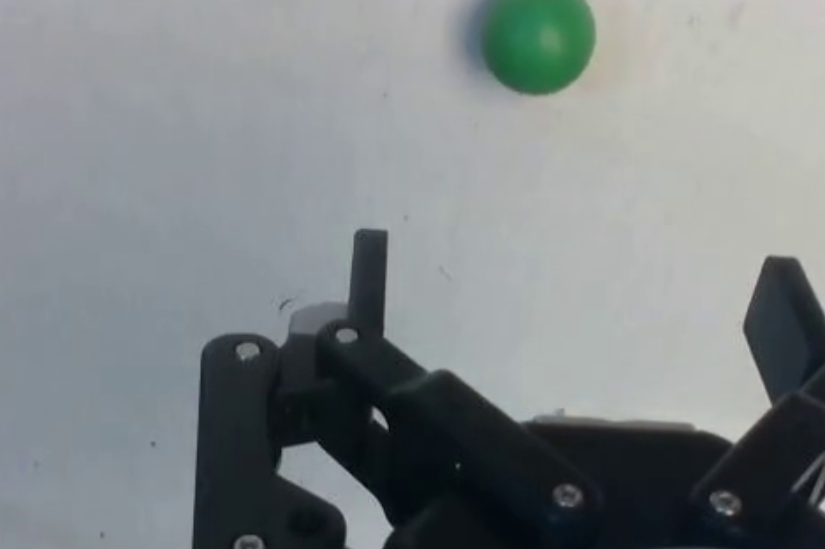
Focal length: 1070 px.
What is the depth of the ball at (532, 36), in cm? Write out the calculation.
Actual span ≈ 4.4 cm
Opposite edges: (482, 62), (589, 8)
Apparent span = √((589 - 482)² + (62 - 8)²) = 120 px
Depth = focal length · actual span / apparent span = 1070 · 4.4 / 120 = 39.2 cm
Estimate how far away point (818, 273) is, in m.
0.508
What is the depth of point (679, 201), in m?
0.485
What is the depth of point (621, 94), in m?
0.453
